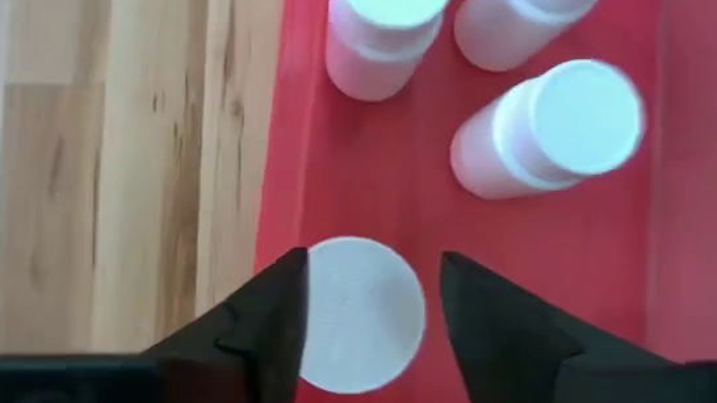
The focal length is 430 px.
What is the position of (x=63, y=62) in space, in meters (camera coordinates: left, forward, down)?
(0.133, 0.185, -0.063)

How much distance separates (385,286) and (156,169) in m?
0.122

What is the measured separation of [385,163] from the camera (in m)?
0.196

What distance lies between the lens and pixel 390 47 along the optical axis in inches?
5.54

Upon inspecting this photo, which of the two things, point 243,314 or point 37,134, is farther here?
point 37,134

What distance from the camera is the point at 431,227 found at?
19.6 centimetres

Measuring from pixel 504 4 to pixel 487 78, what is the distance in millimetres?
49

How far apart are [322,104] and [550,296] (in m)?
0.138

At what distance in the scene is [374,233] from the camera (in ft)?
0.634

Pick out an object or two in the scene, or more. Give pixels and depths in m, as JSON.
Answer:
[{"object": "pill bottles", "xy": [548, 127], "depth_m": 0.130}]

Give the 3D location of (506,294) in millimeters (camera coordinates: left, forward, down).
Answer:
(-28, 81, 18)

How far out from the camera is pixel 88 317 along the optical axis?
0.585 ft

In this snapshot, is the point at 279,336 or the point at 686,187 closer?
the point at 279,336

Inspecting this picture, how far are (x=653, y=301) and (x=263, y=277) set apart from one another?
0.201 meters

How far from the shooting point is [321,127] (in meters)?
0.195

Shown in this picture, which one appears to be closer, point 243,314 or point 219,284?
point 243,314

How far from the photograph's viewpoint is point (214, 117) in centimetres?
19.0

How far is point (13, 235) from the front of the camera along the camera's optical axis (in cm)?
17.7
